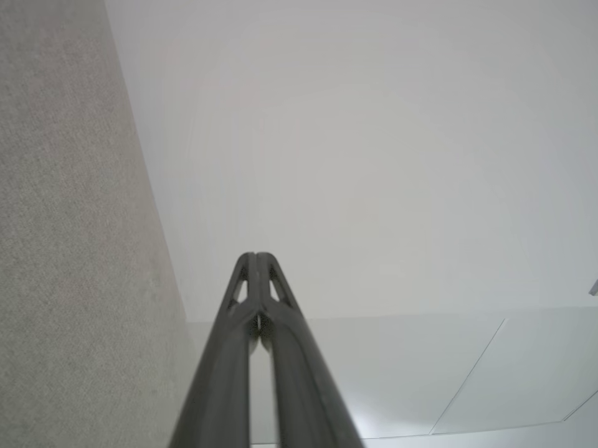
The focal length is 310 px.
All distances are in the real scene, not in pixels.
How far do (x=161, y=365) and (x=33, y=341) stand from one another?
24.7cm

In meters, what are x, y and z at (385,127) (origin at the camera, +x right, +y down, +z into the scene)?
(0.143, -0.162, 0.528)

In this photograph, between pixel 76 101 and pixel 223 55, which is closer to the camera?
pixel 76 101

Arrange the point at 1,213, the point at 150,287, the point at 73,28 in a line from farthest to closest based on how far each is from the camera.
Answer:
the point at 150,287, the point at 73,28, the point at 1,213

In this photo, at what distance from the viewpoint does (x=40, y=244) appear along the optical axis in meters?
0.172

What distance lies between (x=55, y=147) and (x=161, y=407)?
0.345 m

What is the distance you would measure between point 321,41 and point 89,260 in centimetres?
42.2

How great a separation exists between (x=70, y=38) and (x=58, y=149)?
9.5cm

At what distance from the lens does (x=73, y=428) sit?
0.202 meters

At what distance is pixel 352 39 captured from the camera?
1.468 feet

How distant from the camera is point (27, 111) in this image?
0.533 ft

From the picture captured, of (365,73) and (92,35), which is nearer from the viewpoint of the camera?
(92,35)

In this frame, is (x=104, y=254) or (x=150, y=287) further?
(x=150, y=287)

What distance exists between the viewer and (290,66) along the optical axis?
0.464m

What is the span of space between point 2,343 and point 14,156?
10.5 centimetres

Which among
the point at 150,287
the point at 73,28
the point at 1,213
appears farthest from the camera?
the point at 150,287

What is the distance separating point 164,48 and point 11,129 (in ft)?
1.163

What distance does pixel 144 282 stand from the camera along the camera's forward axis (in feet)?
1.093

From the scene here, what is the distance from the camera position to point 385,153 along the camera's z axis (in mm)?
555

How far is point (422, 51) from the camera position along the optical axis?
0.460 metres

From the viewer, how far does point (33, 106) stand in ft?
0.550

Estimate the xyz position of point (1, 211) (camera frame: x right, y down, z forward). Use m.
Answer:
(-0.161, -0.007, 0.144)

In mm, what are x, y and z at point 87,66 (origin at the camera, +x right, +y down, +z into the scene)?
(-179, -135, 234)
